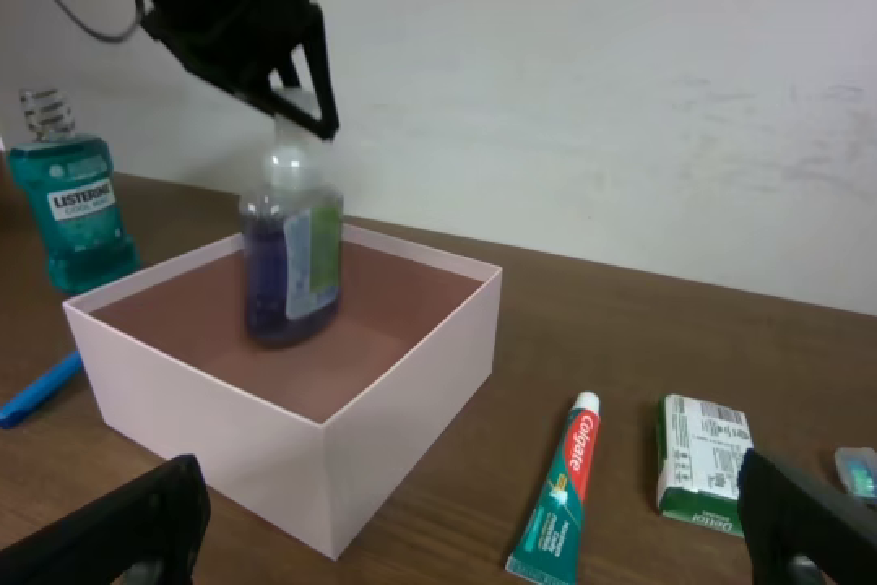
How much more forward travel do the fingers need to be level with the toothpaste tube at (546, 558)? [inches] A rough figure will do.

4 inches.

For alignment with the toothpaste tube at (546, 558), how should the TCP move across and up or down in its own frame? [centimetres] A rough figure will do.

Right: 4 centimetres, down: 16 centimetres.

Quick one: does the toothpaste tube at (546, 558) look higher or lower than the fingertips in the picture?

Lower.

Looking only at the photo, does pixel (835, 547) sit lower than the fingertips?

Yes.

